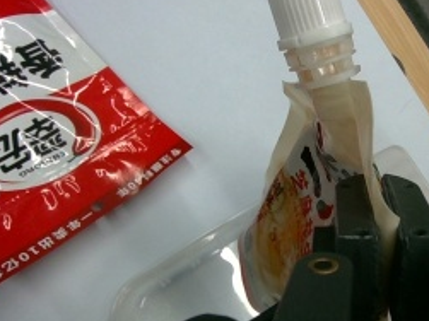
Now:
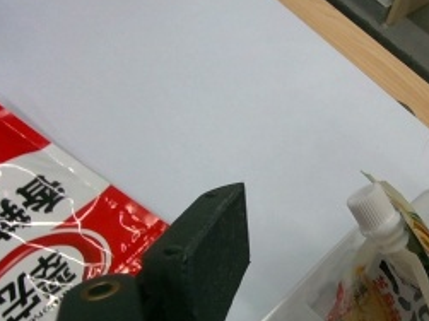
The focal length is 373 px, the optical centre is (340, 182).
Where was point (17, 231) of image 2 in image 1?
[14, 88]
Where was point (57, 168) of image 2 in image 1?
[57, 36]
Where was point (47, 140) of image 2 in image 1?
[48, 5]
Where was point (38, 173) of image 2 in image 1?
[38, 37]
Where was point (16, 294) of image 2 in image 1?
[9, 146]
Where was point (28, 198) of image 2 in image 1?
[26, 59]
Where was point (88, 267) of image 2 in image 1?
[77, 138]
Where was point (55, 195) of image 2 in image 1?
[53, 63]
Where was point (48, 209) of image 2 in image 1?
[45, 74]
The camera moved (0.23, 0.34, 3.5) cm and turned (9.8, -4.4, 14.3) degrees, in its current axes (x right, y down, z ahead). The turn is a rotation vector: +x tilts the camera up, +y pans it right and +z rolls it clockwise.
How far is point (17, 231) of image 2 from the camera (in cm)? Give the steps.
Same point in image 1: (14, 88)
Lens distortion: small
Without the rotation = (14, 88) rotated by (-9.8, 4.4, -14.3) degrees = (60, 230)
Shift in x = 60 - 17 = 43 px
Pixels from centre = 60 - 340 = -280 px
Depth = (focal length * move right - pixels from centre * move ahead) / shift = (373 * 0.23 - (-280) * 3.5) / 43 = (85.79 - (-980)) / 43 = 1065.79 / 43 = 24.8 cm
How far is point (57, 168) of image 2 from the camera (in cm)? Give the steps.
Same point in image 1: (57, 36)
Lens distortion: small
Without the rotation = (57, 36) rotated by (-9.8, 4.4, -14.3) degrees = (91, 174)
Shift in x = 91 - 57 = 34 px
Pixels from centre = 91 - 340 = -249 px
Depth = (focal length * move right - pixels from centre * move ahead) / shift = (373 * 0.23 - (-249) * 3.5) / 34 = (85.79 - (-871.5)) / 34 = 957.29 / 34 = 28.2 cm
